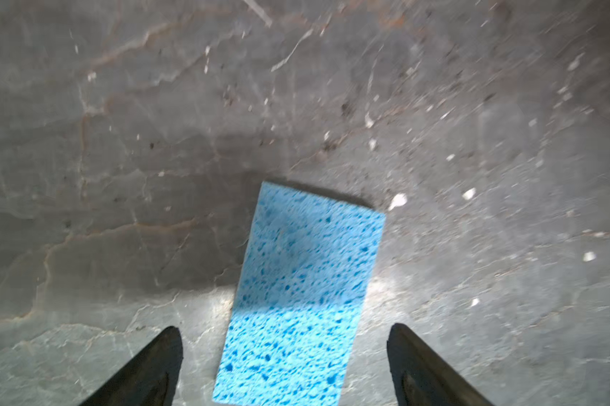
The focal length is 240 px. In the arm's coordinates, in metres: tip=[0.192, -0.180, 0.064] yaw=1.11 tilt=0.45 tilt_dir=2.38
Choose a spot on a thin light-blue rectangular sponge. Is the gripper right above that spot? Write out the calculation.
Thin light-blue rectangular sponge: pixel (314, 240)
Where the gripper would land: (275, 298)
Error right in the image ≈ 0.023 m
Error up in the image ≈ 0.030 m
Image right, in the arm's axes = (cos(yaw), sin(yaw)) = (cos(1.11), sin(1.11)) = (0.445, 0.896)
Image up, in the arm's axes = (-sin(yaw), cos(yaw)) = (-0.896, 0.445)
Move = error right × image right + error up × image up = 0.023 × (0.445, 0.896) + 0.030 × (-0.896, 0.445) = (-0.017, 0.034) m
New position = tip + move = (0.192, -0.180) + (-0.017, 0.034) = (0.175, -0.146) m
Length of the move = √((-0.017)² + 0.034²) = 0.038 m
Lined up (within 0.02 m)? 0.038 ≥ 0.02, so no
